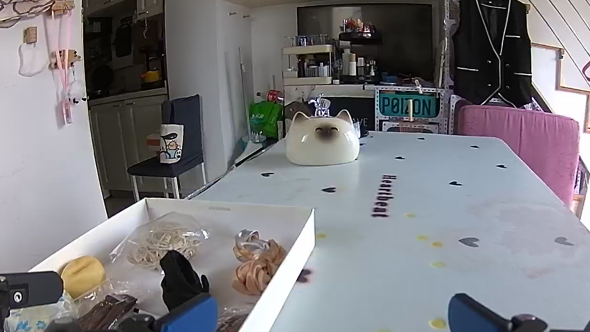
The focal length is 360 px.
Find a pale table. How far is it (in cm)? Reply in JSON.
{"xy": [473, 240], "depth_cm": 46.4}
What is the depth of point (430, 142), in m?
1.034
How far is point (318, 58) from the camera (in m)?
2.153
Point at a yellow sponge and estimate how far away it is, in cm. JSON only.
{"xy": [82, 271], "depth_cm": 32.0}
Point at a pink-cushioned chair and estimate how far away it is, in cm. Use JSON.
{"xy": [521, 144], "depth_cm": 176.0}
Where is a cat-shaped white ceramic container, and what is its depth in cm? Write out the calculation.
Position in the image: (322, 145)
Edge pixels: (285, 140), (358, 137)
Apparent size = sqrt((358 - 285)**2 + (140 - 137)**2) = 73 px
Physical size ~ 17.1 cm
Distance = focal length * physical size / apparent size = 360 * 17.1 / 73 = 84.3 cm
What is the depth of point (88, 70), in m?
2.640
